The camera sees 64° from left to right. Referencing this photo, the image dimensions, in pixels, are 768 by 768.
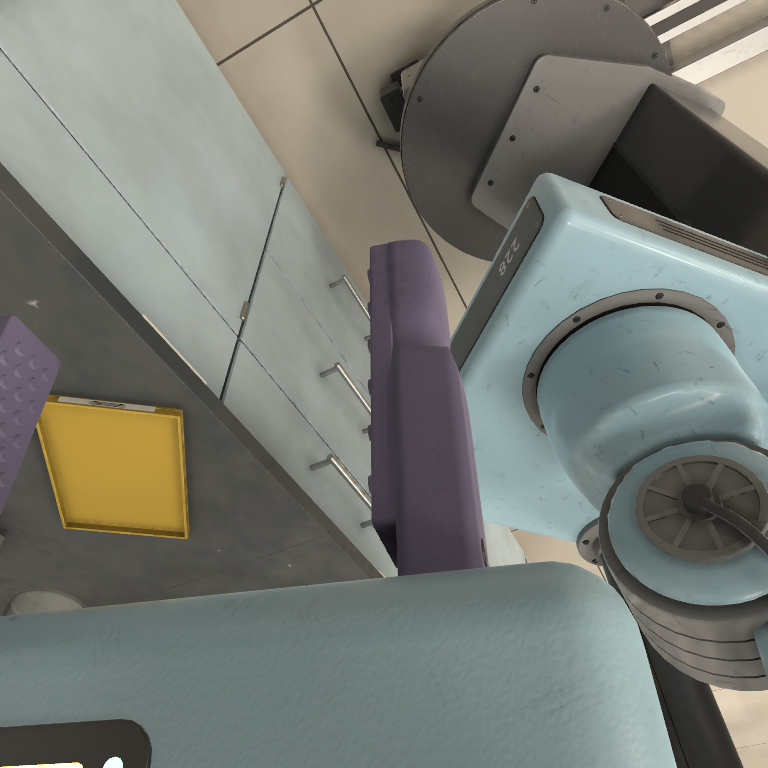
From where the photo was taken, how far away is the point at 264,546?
0.754 m

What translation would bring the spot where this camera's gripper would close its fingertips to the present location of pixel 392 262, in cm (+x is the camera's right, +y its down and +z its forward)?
(0.3, -0.1, -1.1)

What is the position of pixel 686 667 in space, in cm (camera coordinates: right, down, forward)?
(17.9, 16.7, 36.2)

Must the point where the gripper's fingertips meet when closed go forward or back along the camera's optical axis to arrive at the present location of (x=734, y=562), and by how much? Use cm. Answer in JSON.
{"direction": "forward", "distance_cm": 18.9}

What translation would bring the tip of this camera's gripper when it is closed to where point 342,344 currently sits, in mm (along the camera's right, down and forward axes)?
(-74, -52, 996)

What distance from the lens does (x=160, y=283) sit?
65.2 centimetres

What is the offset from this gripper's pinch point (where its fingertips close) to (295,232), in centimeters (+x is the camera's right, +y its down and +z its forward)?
(-15.8, -25.3, 98.8)

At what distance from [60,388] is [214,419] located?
14.6 centimetres

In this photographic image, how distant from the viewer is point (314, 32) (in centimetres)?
110.1

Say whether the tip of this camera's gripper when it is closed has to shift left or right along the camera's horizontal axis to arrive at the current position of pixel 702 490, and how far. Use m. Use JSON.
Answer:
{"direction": "right", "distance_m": 0.171}

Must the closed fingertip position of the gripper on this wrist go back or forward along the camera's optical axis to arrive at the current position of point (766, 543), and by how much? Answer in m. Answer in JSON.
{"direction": "forward", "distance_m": 0.175}

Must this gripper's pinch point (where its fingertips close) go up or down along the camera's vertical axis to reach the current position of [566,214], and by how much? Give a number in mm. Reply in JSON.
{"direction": "up", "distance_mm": 94}

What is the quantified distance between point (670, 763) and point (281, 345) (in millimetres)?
845

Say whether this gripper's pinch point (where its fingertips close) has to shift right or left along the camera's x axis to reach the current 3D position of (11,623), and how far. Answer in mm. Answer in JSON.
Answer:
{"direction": "left", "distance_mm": 38}

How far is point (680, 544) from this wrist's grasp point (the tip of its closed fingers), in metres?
0.279

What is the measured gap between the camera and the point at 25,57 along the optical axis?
0.585 m

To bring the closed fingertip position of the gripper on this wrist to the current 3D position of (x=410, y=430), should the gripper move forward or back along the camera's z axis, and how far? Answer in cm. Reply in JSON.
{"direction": "back", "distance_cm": 3.4}

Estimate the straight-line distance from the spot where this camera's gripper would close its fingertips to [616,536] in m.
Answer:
0.290

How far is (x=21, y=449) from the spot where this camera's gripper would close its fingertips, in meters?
0.077

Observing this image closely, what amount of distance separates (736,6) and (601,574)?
178.1 cm
